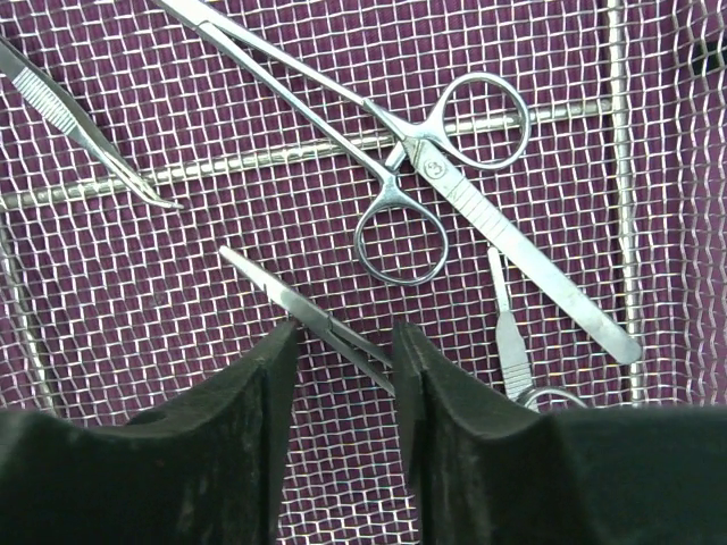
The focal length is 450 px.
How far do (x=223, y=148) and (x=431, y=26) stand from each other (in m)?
0.075

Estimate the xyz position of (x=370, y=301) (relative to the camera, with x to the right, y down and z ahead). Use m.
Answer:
(0.002, 0.009, 0.152)

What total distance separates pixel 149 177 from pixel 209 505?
0.115 m

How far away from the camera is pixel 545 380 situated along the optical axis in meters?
0.156

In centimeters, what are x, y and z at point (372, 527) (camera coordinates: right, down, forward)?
(0.2, 9.6, 16.8)

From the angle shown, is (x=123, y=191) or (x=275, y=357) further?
(x=123, y=191)

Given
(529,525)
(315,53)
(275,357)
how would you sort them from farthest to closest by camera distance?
(315,53), (275,357), (529,525)

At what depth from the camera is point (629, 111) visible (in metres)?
0.140

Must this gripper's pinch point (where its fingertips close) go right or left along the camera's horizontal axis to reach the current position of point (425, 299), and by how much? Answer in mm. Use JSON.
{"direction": "right", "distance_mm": 27}

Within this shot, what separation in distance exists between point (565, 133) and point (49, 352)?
0.623 ft

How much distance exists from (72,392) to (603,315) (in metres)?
0.187

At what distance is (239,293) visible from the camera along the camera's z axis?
152 millimetres

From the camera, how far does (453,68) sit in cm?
13.9

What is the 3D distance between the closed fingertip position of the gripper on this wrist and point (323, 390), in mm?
26

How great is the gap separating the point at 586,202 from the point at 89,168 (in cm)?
16.4

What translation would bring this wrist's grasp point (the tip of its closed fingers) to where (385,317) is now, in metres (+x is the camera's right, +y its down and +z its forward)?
(0.014, -0.004, 0.004)

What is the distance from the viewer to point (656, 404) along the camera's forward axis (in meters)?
0.158

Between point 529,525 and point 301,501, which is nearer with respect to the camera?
point 529,525

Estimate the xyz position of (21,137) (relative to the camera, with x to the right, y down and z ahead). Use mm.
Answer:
(-112, -44, 143)

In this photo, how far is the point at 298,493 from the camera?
16.6cm

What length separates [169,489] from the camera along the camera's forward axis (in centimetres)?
5.3

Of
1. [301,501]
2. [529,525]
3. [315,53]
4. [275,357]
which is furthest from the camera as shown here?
[301,501]

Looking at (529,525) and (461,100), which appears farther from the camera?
(461,100)

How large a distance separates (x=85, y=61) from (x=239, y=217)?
0.067m

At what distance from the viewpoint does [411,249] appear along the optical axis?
148 millimetres

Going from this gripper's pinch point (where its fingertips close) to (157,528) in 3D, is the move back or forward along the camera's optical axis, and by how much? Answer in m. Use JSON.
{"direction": "back", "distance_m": 0.097}

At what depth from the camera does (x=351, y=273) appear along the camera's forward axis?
0.151 m
